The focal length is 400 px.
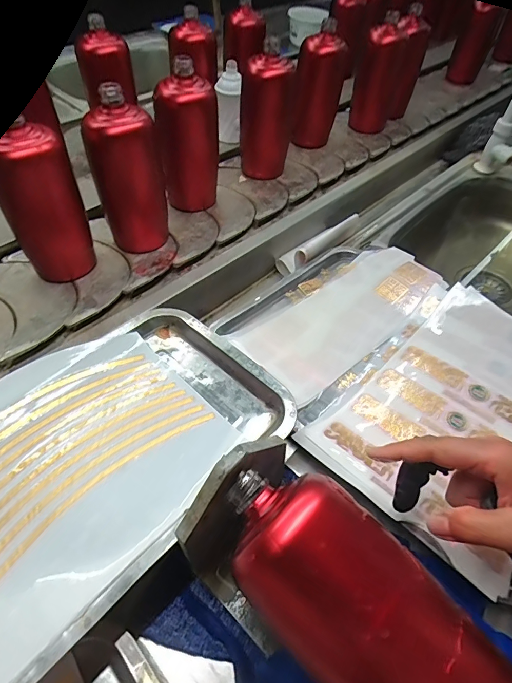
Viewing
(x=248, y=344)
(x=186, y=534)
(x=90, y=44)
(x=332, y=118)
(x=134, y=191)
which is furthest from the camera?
(x=332, y=118)

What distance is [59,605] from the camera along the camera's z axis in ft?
0.851

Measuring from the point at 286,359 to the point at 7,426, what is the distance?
0.900 ft

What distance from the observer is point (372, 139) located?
2.638ft

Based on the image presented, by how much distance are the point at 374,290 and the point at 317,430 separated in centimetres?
23.5

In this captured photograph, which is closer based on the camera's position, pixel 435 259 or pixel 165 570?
pixel 165 570

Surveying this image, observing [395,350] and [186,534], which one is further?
[395,350]

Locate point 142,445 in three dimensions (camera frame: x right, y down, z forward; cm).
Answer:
(-9.6, 8.8, 34.2)

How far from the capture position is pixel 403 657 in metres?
0.210

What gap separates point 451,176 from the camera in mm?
775

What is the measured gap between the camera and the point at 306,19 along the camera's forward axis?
1336 millimetres

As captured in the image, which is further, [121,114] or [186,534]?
[121,114]

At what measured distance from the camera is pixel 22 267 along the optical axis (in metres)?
0.522

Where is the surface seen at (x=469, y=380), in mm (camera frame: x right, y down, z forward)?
(234, 42, 442)

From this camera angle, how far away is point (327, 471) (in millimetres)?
354

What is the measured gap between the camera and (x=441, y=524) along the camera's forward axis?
270 mm

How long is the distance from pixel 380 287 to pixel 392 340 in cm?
8.7

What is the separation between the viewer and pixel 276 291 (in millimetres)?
525

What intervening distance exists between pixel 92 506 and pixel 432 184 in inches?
29.62

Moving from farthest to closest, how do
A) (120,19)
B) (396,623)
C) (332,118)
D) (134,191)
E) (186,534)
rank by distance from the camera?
(120,19), (332,118), (134,191), (186,534), (396,623)

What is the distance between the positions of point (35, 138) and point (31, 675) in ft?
1.478

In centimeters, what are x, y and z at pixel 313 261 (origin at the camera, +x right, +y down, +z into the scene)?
(7.9, -11.1, 55.9)

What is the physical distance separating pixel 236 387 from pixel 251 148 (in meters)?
0.485
